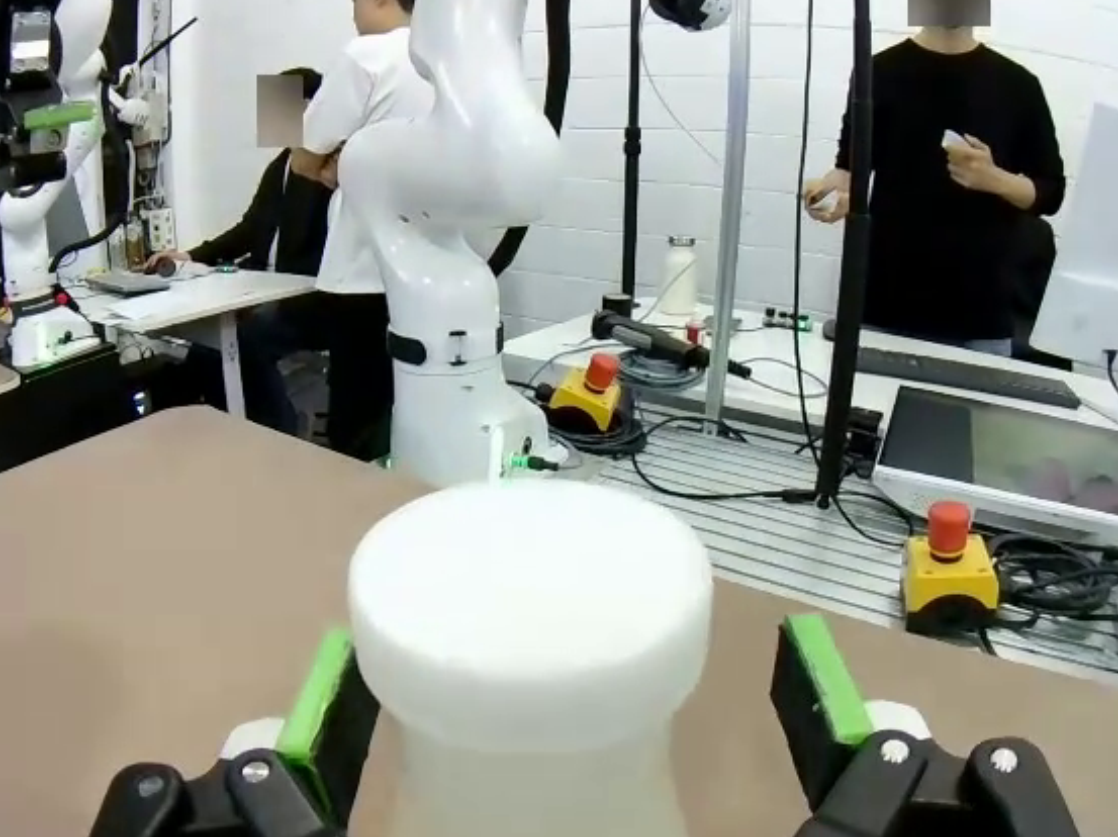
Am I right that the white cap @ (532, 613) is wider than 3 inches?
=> No
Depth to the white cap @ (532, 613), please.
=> The camera is 8.8 centimeters from the white cap @ (532, 613).
